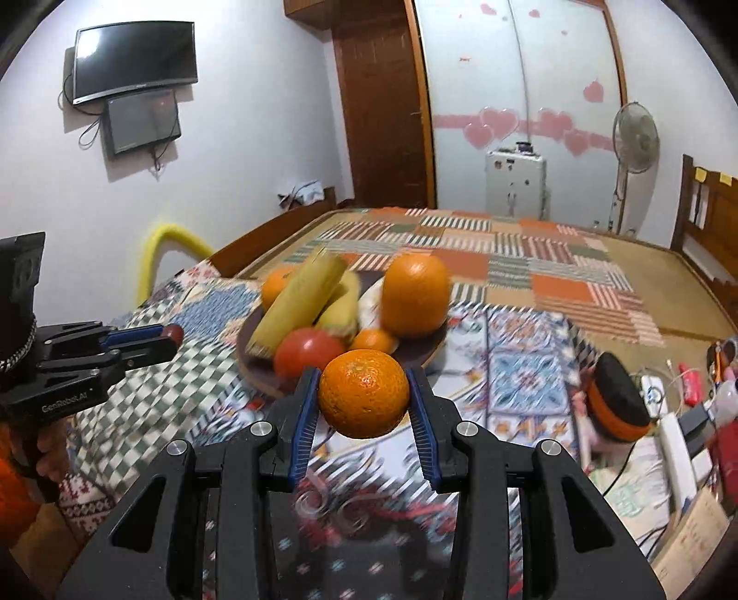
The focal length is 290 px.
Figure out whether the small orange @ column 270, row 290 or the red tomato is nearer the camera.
red tomato
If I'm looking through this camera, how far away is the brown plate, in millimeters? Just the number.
219
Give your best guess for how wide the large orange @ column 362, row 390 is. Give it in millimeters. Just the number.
33
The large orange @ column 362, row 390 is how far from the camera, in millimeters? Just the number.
93
